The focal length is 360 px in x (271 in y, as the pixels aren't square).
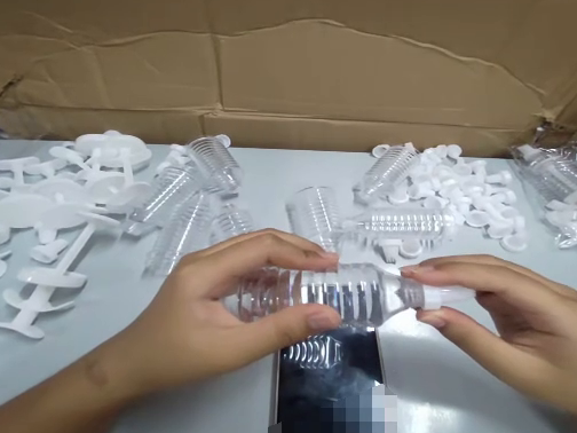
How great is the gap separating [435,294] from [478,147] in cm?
37.2

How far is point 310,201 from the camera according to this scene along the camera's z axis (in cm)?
35.7

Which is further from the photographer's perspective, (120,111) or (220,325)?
(120,111)

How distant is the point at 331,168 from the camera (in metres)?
0.430

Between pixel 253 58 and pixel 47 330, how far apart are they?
0.384 metres

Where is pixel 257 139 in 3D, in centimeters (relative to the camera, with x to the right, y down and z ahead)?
(-3.9, -13.3, 45.9)

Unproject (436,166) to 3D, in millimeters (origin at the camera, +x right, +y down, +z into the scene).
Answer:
(180, -81, 419)

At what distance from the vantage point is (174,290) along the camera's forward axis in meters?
0.179

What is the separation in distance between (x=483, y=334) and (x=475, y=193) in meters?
0.262

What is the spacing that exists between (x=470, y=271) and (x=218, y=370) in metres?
0.128

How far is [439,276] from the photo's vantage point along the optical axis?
172 millimetres

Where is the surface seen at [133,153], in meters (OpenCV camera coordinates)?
(-0.173, -0.096, 0.413)

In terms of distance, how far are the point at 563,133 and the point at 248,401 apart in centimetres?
50.1

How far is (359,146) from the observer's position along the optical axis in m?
0.456

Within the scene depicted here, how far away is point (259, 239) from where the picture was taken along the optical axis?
17.5 centimetres

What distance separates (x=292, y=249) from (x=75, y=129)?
43.0 cm

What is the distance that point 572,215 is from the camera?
35.7 cm

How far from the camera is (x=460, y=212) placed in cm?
36.6

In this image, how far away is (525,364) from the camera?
0.172 metres

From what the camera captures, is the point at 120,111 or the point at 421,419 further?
the point at 120,111

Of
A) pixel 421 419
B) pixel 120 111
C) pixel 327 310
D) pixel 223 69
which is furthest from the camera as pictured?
pixel 120 111

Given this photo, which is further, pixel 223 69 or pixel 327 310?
pixel 223 69

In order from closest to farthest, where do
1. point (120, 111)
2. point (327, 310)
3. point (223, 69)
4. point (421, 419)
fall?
point (327, 310), point (421, 419), point (223, 69), point (120, 111)
